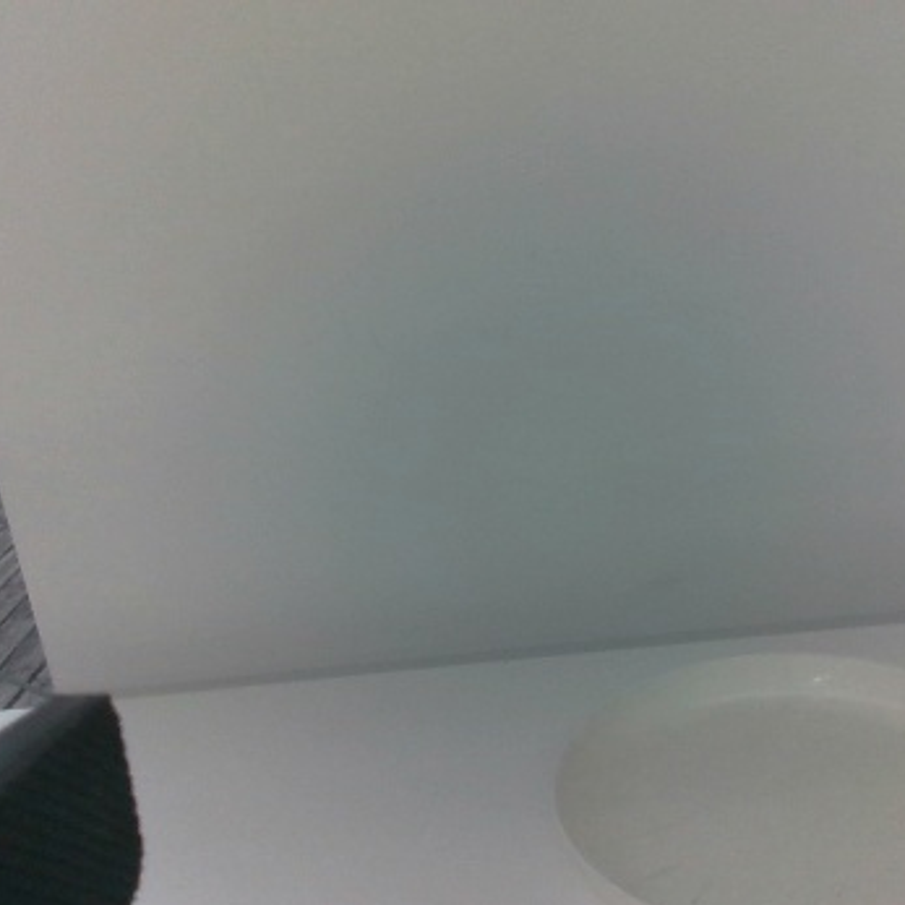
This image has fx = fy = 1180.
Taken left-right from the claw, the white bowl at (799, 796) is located 99 mm right.
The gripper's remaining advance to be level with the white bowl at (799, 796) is 292 mm.
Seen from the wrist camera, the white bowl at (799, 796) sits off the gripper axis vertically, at 228 mm down.
